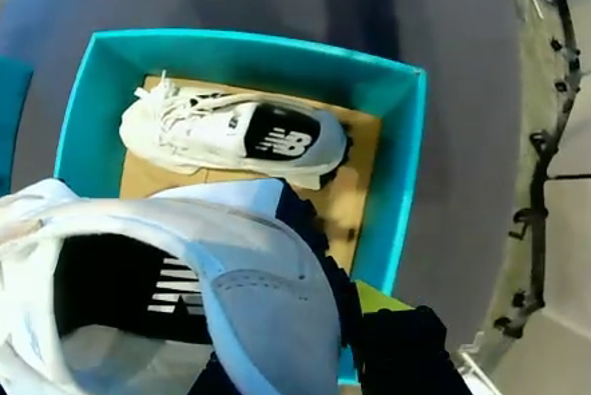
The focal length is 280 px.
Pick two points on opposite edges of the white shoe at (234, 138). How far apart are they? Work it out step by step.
Actual span ≈ 7.7 cm
Opposite edges: (230, 170), (242, 92)
Span in the image = √((242 - 230)² + (170 - 92)²) = 79 px
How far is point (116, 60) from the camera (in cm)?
26.8
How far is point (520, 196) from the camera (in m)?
1.186
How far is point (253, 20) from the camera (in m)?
0.366
